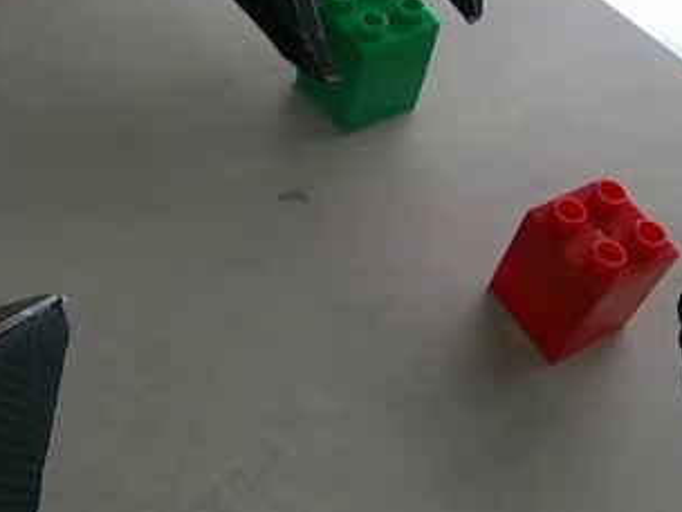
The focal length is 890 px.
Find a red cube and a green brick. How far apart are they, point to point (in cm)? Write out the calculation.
Red cube: at (586, 257), depth ≈ 23.3 cm
Green brick: at (382, 30), depth ≈ 27.1 cm
Offset in the image plane ≈ 8.5 cm
Depth offset = 27.1 - 23.3 = 3.8 cm
Distance = √(offset in the image plane² + depth offset²) = √(8.5² + 3.8²) = 9.3 cm
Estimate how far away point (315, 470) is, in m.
0.22
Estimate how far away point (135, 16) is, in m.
0.31
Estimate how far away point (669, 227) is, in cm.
28.4
